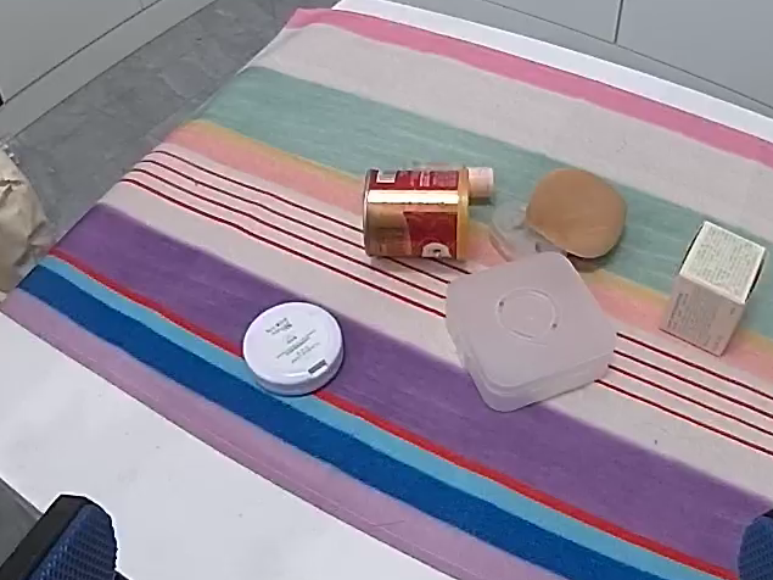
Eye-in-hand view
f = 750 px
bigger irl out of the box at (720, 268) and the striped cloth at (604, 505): the striped cloth
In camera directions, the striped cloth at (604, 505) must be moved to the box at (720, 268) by 74 mm to the right, 121 mm up and 34 mm forward.
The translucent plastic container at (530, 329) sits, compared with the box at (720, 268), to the left in the photo.
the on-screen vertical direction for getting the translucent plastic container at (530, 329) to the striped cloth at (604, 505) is down
